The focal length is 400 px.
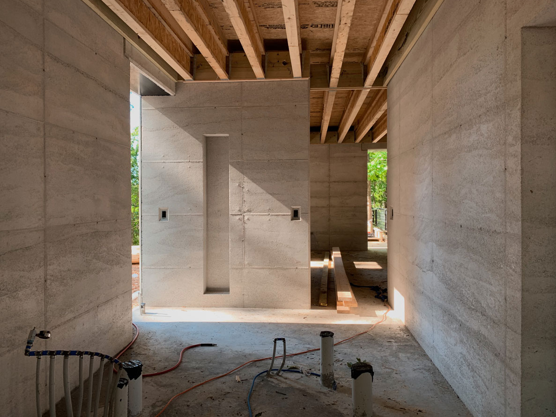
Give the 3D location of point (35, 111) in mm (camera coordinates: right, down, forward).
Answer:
(-1859, -743, 3058)

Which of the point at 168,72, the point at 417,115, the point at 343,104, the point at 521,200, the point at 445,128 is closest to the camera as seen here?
the point at 521,200

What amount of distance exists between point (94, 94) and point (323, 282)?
550 centimetres

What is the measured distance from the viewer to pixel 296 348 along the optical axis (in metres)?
4.58

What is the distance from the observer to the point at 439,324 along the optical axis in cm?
394

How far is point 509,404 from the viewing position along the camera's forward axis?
98.7 inches

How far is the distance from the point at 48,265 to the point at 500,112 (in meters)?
3.52

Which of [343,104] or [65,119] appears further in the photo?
[343,104]

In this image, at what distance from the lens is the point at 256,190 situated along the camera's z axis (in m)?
6.32

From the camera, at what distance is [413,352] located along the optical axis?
14.6ft

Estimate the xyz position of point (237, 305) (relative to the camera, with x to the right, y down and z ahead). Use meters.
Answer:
(-0.65, 1.56, 6.41)

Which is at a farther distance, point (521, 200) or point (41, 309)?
point (41, 309)

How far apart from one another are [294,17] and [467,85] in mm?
1824

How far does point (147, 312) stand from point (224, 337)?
5.83 feet

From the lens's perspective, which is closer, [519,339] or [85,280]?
[519,339]

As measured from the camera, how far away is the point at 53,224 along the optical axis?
326 cm

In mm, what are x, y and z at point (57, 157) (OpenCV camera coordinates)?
(-1839, -425, 3328)

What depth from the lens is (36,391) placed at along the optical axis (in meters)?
2.52

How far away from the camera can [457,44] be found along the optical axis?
132 inches

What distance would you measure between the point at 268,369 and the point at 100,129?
2.94 metres

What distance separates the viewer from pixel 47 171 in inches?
125

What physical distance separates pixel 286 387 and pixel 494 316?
1.88 metres

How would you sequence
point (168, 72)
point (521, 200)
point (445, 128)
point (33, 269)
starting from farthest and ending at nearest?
1. point (168, 72)
2. point (445, 128)
3. point (33, 269)
4. point (521, 200)
